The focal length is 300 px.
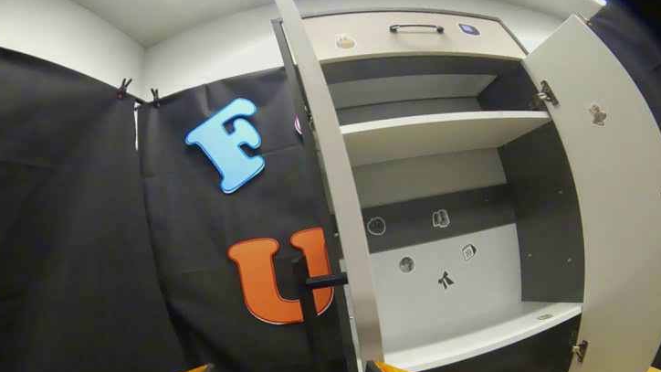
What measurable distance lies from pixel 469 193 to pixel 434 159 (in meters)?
0.125

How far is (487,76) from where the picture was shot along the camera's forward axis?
0.560 m

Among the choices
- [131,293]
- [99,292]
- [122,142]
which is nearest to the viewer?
[99,292]

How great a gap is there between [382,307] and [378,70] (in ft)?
1.869

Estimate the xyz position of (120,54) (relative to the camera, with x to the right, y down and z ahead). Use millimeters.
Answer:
(-1106, -932, 1173)

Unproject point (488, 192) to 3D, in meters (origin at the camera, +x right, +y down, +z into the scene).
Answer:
(0.393, -0.001, 0.653)

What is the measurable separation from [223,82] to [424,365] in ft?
3.438

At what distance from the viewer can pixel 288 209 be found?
0.806 metres

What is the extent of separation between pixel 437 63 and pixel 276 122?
53.3 cm

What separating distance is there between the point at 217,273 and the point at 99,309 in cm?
35.6

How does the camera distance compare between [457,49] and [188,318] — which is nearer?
[457,49]

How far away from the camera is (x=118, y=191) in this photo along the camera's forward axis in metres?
0.683

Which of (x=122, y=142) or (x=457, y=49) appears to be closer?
(x=457, y=49)

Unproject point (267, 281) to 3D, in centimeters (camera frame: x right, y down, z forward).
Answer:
(-17.0, 29.2, 74.3)

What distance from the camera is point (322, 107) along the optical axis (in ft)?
0.563

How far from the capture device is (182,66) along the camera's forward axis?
129.4cm

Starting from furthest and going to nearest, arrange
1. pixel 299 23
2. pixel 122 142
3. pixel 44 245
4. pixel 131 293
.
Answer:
pixel 122 142, pixel 131 293, pixel 44 245, pixel 299 23

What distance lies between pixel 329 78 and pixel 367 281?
1.525ft

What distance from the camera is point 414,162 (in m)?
0.677

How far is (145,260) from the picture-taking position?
2.292 feet

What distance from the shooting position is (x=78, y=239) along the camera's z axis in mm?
503

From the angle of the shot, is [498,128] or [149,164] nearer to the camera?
[498,128]

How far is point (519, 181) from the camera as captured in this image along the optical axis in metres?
0.592
